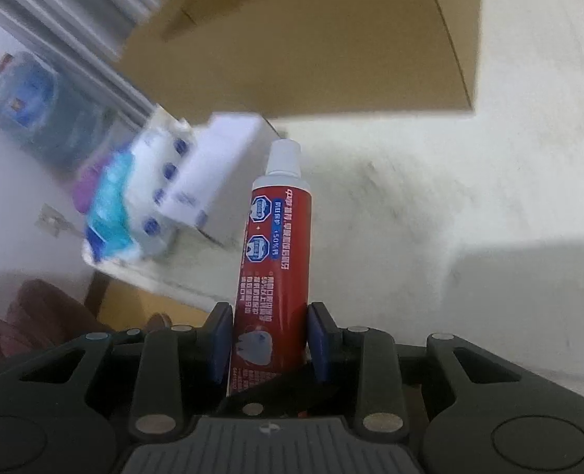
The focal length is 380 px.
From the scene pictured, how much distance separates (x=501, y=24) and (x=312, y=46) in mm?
159

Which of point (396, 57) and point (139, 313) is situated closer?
point (396, 57)

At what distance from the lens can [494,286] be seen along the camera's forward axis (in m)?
0.17

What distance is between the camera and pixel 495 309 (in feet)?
0.55

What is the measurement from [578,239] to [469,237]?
0.201ft

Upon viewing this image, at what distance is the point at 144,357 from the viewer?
0.251ft

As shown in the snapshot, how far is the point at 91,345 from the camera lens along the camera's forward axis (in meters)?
0.08

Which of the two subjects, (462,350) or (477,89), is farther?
(477,89)

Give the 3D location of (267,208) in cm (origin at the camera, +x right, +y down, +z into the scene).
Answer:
(-0.9, -1.0, 13.8)

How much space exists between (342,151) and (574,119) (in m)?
0.16

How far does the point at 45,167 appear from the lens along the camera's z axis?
107.8 cm

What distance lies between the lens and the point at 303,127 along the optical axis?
298mm

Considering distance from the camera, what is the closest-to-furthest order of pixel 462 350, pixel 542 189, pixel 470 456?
pixel 470 456
pixel 462 350
pixel 542 189

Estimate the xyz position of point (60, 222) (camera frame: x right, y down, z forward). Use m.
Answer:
(-0.800, -0.041, 1.184)

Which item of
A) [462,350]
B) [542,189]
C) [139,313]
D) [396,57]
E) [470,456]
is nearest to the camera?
[470,456]

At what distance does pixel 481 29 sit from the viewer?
0.25m

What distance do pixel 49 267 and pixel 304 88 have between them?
4.130 feet

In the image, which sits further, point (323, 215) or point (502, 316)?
point (323, 215)

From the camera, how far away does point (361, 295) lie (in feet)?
0.70

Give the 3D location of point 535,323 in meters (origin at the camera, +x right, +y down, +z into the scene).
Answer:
(0.115, 0.042, 0.155)

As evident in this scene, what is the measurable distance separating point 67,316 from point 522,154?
3.082 feet

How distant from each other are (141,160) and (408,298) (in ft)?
0.77

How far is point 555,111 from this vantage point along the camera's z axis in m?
0.19
